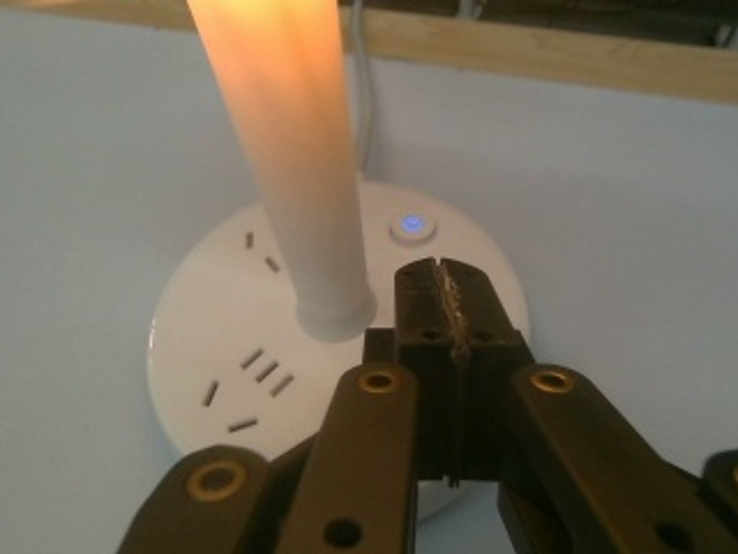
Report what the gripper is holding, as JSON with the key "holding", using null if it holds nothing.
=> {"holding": null}
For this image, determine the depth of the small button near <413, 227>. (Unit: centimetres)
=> 16.7 centimetres.
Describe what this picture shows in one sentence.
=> A closed dark gripper is positioned over the round white base of a lit lamp, which has slots in it and a glowing blue power button.
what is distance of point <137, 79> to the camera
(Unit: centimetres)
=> 29.2 centimetres.
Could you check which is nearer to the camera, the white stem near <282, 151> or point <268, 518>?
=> Point <268, 518>.
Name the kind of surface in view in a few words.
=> Plain pale surface with wooden edge
